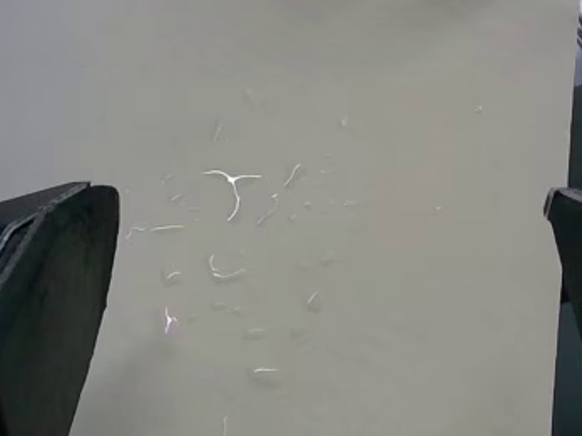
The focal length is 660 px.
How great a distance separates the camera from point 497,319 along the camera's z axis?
0.15m

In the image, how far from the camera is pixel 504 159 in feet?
0.59

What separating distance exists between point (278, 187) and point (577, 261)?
0.09 meters

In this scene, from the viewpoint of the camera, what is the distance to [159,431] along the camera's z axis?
0.423ft

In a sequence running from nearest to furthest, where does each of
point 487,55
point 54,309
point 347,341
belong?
point 54,309
point 347,341
point 487,55

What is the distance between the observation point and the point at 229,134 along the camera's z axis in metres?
0.17

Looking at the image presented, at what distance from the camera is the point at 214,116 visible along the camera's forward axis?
17.3 cm

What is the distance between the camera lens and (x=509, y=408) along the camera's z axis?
14.5 cm

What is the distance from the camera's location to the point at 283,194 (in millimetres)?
164

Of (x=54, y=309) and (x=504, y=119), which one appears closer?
(x=54, y=309)

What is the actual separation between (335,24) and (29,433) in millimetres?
158

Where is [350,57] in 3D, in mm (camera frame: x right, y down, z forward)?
(18, -48, 192)

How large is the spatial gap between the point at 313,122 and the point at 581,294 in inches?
3.89

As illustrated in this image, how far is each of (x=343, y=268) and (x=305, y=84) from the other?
2.25 inches

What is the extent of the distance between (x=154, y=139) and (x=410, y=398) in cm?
8.7

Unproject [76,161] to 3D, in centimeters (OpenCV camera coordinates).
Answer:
(-5.2, -1.4, 16.0)

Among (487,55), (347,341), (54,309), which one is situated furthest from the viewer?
(487,55)

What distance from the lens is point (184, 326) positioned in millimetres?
143

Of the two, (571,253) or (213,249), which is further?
(213,249)

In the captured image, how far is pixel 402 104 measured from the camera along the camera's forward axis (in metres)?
0.19

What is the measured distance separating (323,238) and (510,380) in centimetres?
5.3

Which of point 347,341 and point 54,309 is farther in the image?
point 347,341

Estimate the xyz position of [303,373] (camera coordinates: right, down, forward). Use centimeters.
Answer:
(0.3, 3.3, 14.2)
